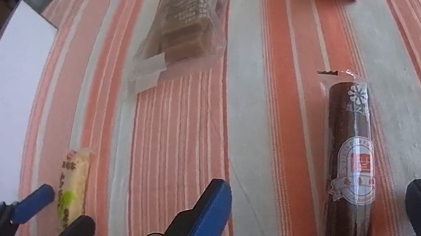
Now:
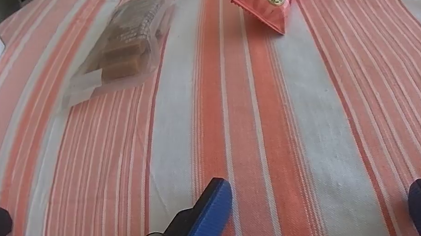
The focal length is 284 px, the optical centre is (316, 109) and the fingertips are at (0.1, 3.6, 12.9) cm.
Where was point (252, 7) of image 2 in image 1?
out of view
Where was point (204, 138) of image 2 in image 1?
[281, 121]
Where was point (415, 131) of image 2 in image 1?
out of view
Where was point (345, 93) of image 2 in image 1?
out of view
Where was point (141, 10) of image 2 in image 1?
out of view
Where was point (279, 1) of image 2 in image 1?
out of view
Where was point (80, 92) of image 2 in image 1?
[146, 77]
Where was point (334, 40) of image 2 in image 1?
[410, 6]
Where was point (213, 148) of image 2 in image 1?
[290, 132]
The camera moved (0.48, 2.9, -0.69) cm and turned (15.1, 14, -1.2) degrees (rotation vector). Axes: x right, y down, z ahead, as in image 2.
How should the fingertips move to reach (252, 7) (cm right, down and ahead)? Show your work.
Same point in image 1: out of view, so can't triangulate
Depth ≈ 18.0 cm
Right of the camera ≈ -4.3 cm
Down from the camera ≈ -6.9 cm
From the fingertips = (right, down, depth) - fingertips = (-4.3, -6.9, 18.0) - (0.1, 3.6, 12.9) = (-4.4, -10.5, 5.1) cm
Between the fingers? no
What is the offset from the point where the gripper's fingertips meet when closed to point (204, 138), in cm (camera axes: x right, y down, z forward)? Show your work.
Same point in image 1: (281, 121)
Lens distortion: small
Corrected for the turn = (281, 121) rotated by (-15.1, -14, 1.2) degrees = (202, 201)
Shift in y = 201 - 138 = 63 px
Pixels from centre = 201 - 109 = 92 px
Depth = (focal length × move down - pixels from centre × move ahead) / shift = (284 × 2.9 - 92 × (-0.69)) / 63 = (823.6 - (-63.48)) / 63 = 887.08 / 63 = 14.1 cm
Right of the camera ≈ -5.9 cm
Down from the camera ≈ 1.6 cm
From the fingertips = (right, down, depth) - fingertips = (-5.9, 1.6, 14.1) - (0.1, 3.6, 12.9) = (-6.0, -2.0, 1.2) cm
Between the fingers? no
